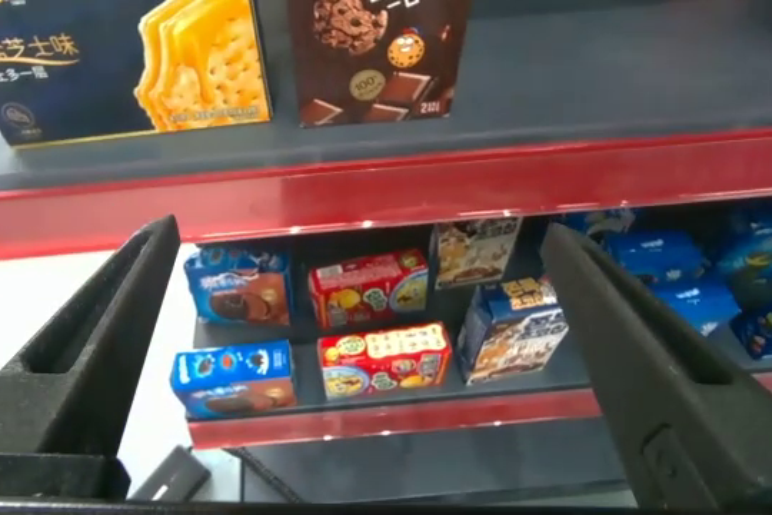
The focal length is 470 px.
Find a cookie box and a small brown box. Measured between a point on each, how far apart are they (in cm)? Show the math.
Cookie box: at (229, 379), depth ≈ 53.6 cm
Small brown box: at (378, 47), depth ≈ 25.5 cm
Offset in the image plane ≈ 28.6 cm
Depth offset = 53.6 − 25.5 = 28.1 cm
Total distance = √(offset in the image plane² + depth offset²) = √(28.6² + 28.1²) = 40.1 cm
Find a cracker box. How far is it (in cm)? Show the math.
Position in the image: (398, 358)
Edges: (322, 369), (449, 352)
Apparent span = √((449 − 322)² + (369 − 352)²) = 128 px
True span ≈ 15.2 cm
Distance from the camera = focal length × true span ÷ apparent span = 470 × 15.2 ÷ 128 = 55.8 cm
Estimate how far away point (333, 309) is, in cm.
64.6
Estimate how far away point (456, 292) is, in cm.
69.3
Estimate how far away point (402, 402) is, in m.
0.592
